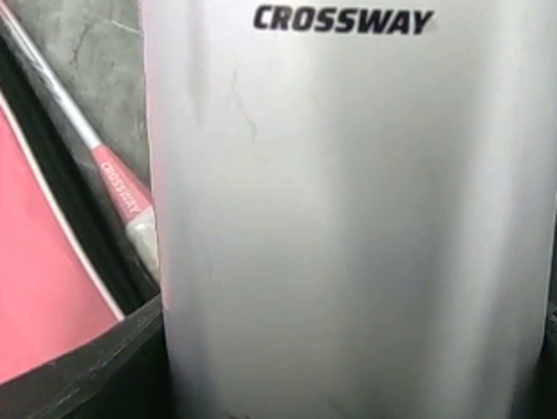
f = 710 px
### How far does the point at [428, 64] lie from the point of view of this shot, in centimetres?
8.0

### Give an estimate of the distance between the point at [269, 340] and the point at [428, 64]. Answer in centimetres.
4.0

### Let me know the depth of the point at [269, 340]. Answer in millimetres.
93

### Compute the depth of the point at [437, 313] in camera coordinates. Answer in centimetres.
9.0

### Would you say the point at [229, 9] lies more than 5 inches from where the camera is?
No.

